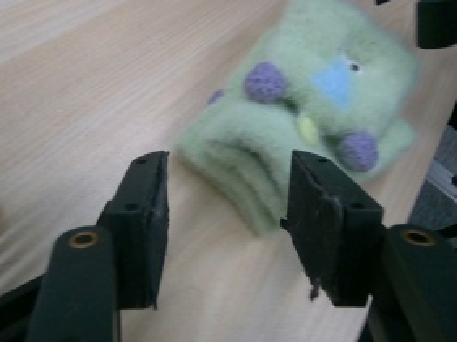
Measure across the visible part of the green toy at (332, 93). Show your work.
Real span ≈ 10.8 cm
Opposite edges: (239, 210), (383, 30)
Span in the image = √((383 - 239)² + (210 - 30)²) = 231 px
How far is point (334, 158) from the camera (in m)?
0.142
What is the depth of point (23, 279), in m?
0.118
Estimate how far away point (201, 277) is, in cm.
13.5
